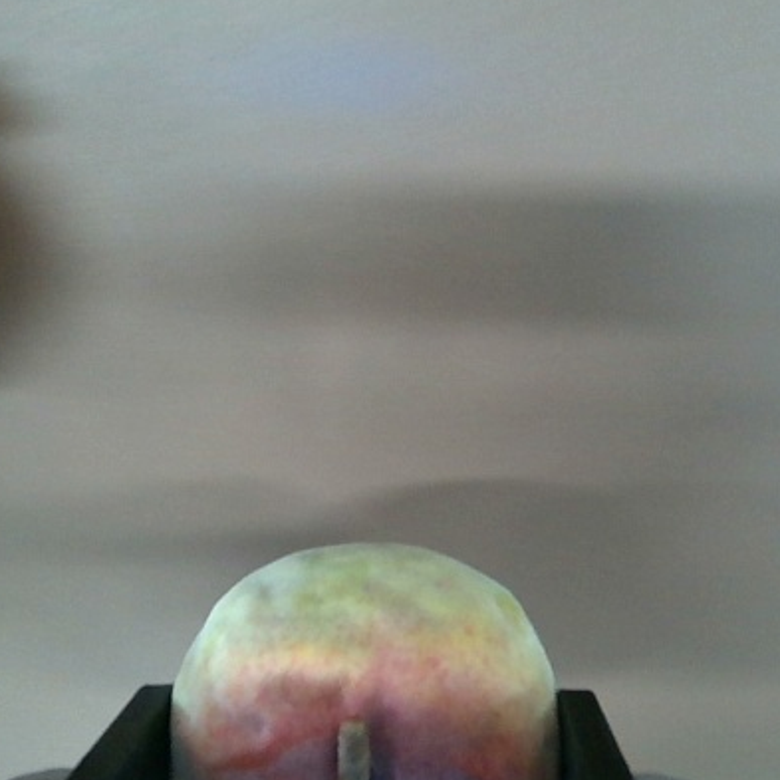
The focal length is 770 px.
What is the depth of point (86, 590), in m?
0.21
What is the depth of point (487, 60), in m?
0.17
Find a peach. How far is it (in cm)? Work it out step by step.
Position in the image: (364, 693)
Opposite edges: (171, 727), (554, 727)
Apparent size = 554 − 171 = 383 px
Real size ≈ 6.7 cm
Distance = focal length × real size / apparent size = 770 × 6.7 / 383 = 13.5 cm
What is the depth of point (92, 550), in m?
0.21
